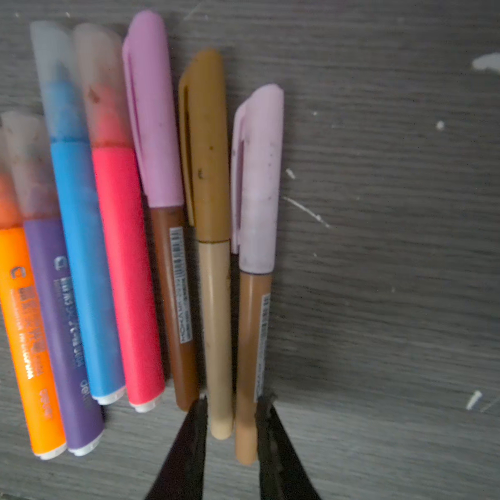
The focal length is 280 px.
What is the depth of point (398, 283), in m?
0.11
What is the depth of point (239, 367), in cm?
11.0
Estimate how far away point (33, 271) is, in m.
0.11
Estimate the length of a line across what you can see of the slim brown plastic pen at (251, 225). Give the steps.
Real size: about 13.6 cm
Edges: (238, 461), (260, 87)
Apparent size = sqrt((260 - 238)^2 + (461 - 87)^2) = 375 px
